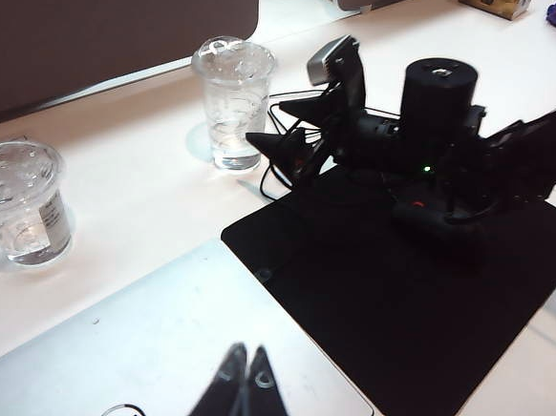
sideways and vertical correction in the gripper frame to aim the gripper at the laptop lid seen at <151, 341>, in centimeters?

11.5 cm to the left and 22.1 cm down

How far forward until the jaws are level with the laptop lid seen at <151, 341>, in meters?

0.201 m

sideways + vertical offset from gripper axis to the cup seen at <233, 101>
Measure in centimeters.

5.9 cm to the left and 6.9 cm down

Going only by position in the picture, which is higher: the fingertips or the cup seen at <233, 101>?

the cup seen at <233, 101>

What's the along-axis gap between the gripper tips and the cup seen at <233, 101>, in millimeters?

400 mm

